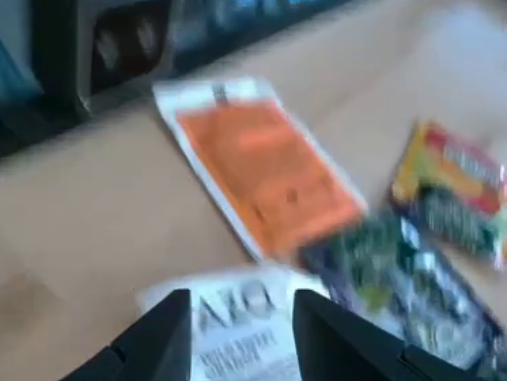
Q: Based on the wrist camera image, which vertical direction must the end effector shift to point directly at the white-and-orange packet @ (241, 361)?
[1] up [2] down
[2] down

What's the distance from my viewpoint to the white-and-orange packet @ (241, 361)?
[1] 13 cm [2] 47 cm [3] 7 cm [4] 24 cm
[1] 13 cm

